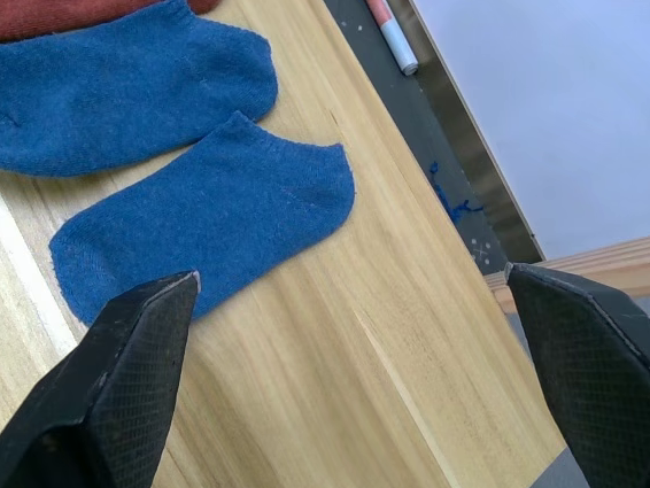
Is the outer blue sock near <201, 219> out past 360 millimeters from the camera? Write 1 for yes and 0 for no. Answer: 0
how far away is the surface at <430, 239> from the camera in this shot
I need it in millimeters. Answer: 303 millimeters
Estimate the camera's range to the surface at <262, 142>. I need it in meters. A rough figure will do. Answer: 0.27 meters
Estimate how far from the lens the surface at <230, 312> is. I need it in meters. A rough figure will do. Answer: 0.24 meters
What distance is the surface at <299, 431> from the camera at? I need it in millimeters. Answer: 237 millimeters
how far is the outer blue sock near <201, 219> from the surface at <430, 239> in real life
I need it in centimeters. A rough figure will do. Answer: 15 centimeters
